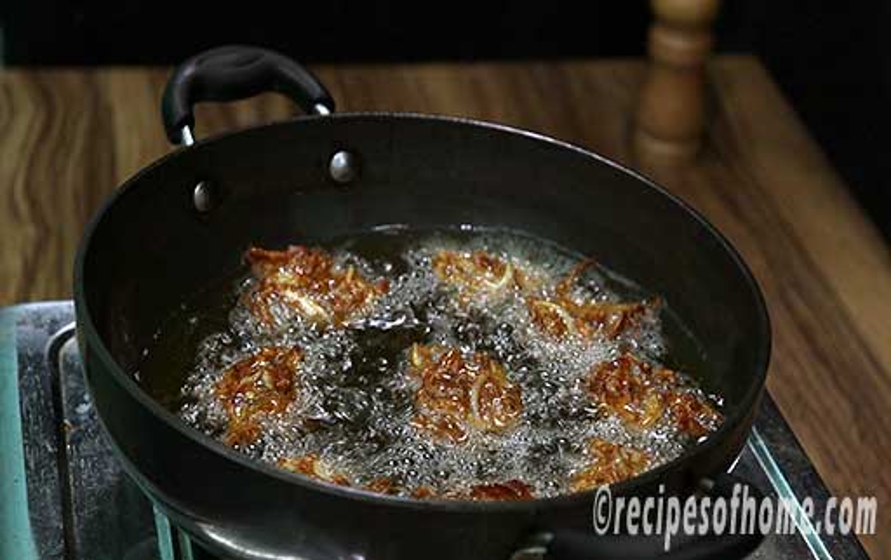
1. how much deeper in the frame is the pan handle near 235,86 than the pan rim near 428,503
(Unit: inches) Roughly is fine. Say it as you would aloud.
eight inches
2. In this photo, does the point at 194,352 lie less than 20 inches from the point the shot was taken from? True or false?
false
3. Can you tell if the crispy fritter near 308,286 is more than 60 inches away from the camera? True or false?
false
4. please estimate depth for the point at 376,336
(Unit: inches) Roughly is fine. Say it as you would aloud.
thirty-three inches
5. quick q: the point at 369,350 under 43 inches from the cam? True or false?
true
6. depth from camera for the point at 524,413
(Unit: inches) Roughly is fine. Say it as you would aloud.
thirty-one inches
